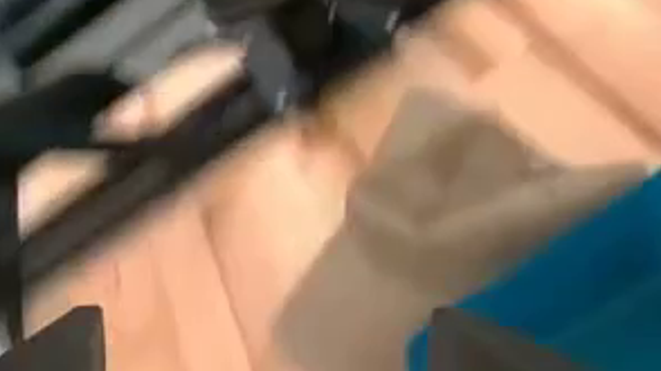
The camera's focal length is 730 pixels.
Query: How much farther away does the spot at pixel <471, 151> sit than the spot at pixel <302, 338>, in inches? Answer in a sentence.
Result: The difference in camera distance, the spot at pixel <471, 151> minus the spot at pixel <302, 338>, is 2.6 inches.
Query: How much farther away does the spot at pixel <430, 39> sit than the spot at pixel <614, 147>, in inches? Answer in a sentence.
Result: The difference in camera distance, the spot at pixel <430, 39> minus the spot at pixel <614, 147>, is 5.5 inches.
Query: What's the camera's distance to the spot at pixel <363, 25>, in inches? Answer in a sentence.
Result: Seen from the camera, the spot at pixel <363, 25> lies at a depth of 24.5 inches.
